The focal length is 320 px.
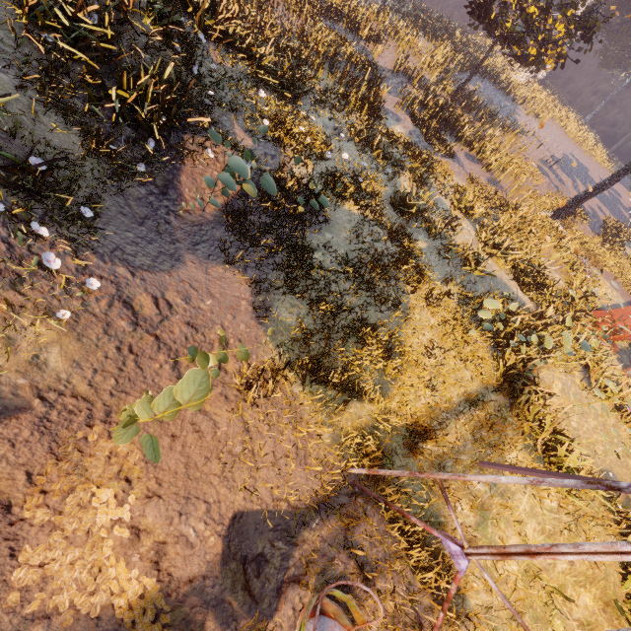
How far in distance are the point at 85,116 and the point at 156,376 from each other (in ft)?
18.9

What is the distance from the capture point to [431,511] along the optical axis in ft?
22.2

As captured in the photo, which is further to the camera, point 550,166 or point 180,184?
point 550,166

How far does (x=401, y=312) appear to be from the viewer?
977 cm

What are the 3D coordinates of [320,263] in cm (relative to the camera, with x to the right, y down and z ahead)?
(16, -155, 943)

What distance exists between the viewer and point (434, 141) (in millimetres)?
19594

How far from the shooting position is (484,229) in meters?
14.2

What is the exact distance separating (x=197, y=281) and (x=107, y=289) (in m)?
2.07

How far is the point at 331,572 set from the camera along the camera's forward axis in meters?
5.11

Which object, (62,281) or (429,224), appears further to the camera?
(429,224)

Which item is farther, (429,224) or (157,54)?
(429,224)

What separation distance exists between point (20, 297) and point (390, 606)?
7.47 metres

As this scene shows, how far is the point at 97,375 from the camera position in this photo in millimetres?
5156

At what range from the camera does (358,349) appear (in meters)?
8.35

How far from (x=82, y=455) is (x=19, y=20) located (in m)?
8.15

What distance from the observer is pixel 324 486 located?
5.64m

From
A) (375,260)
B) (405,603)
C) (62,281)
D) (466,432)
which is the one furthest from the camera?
(375,260)

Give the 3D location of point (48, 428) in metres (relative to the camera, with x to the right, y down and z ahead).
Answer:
(-3.84, 1.63, 4.55)

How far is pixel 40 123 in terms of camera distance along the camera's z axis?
568cm

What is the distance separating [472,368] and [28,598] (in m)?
10.0

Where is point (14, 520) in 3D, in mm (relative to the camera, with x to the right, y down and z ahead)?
(-4057, 2756, 4250)

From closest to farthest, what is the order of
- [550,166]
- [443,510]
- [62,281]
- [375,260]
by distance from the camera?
[62,281] → [443,510] → [375,260] → [550,166]

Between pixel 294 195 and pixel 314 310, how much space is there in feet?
14.1
